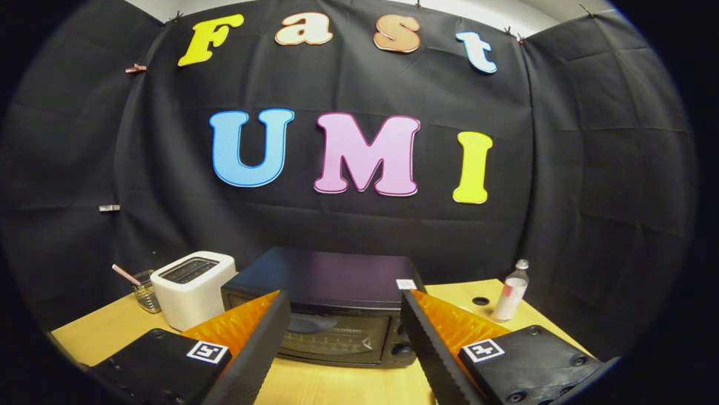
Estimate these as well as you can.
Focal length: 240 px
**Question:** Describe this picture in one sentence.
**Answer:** A gripper with two fingers faces a dark toaster oven on a wooden table, with a white toaster and a bottle nearby and colorful letters spelling "Fast UMI" on a black cloth behind.

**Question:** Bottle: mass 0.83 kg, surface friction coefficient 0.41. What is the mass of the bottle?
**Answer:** The mass of the bottle is 0.83 kg.

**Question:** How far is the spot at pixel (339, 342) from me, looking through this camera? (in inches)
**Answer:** 12.7 inches

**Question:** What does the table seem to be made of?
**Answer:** The table seems to be made of wood.

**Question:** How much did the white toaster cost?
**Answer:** Can't tell from the photo.

